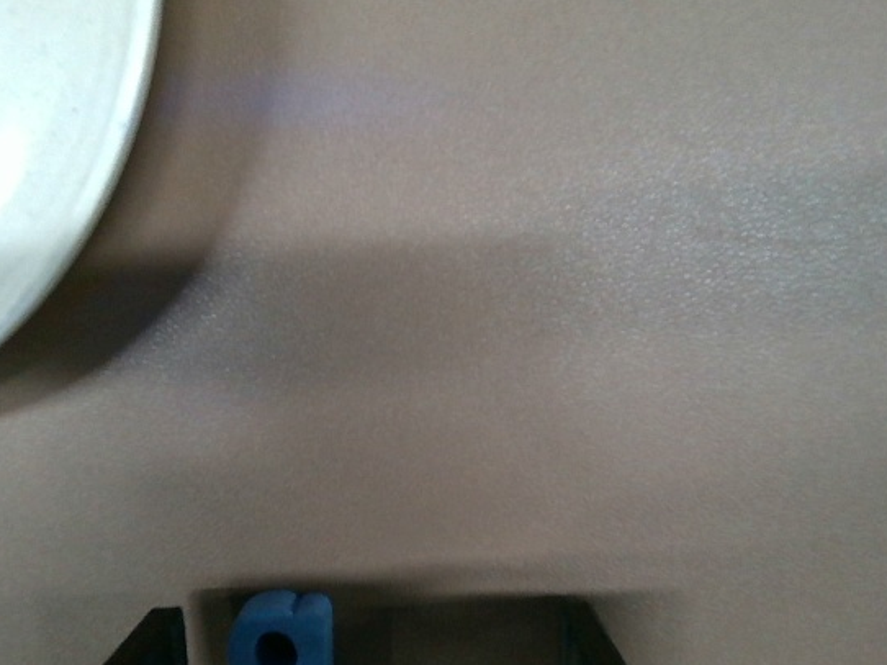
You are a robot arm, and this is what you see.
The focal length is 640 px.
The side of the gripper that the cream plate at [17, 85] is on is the left.
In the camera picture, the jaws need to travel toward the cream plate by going up.
